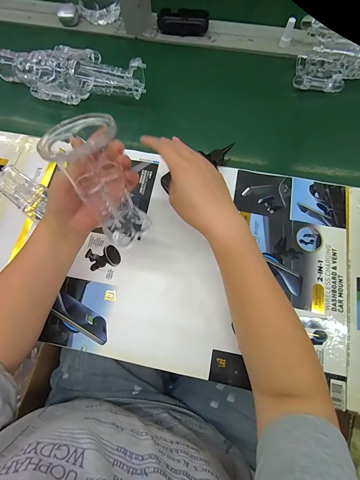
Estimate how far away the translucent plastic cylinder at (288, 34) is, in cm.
52.2
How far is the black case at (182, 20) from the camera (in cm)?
56.0
